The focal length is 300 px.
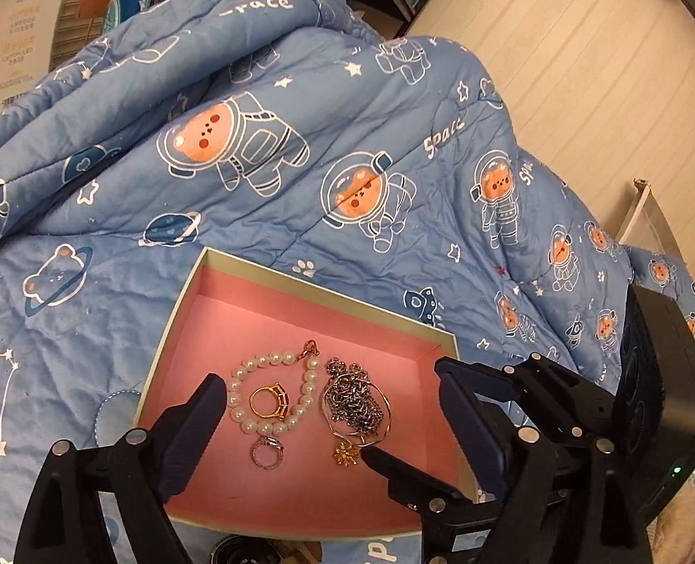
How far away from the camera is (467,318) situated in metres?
0.35

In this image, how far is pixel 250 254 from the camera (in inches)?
9.58

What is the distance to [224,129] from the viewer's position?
18.2 cm

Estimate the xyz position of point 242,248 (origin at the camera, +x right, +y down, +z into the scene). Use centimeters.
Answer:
(-8.8, -2.9, 24.2)

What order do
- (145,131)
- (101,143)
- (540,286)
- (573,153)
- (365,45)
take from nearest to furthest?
(101,143) → (145,131) → (365,45) → (540,286) → (573,153)

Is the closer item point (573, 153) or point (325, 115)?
point (325, 115)

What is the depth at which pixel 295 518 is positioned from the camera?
0.14 meters

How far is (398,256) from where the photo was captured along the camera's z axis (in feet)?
1.05

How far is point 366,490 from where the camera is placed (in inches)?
6.57

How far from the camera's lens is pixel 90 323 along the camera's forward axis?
0.454 ft

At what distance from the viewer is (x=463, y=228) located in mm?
369

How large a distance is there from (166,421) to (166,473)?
1.8 cm

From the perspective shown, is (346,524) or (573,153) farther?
(573,153)

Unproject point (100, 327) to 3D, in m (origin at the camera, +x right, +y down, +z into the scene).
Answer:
(-0.155, 0.028, 0.141)

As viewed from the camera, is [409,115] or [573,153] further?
[573,153]

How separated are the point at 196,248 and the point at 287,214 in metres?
0.08

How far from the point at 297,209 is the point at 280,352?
0.12m

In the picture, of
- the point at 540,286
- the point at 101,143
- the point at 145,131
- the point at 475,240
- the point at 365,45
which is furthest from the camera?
the point at 540,286

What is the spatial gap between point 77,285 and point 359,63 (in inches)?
10.58

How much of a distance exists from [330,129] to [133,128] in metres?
0.16

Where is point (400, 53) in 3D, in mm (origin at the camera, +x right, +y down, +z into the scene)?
(51, -210, 216)

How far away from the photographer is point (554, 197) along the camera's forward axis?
0.40m

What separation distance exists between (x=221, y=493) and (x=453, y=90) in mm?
389
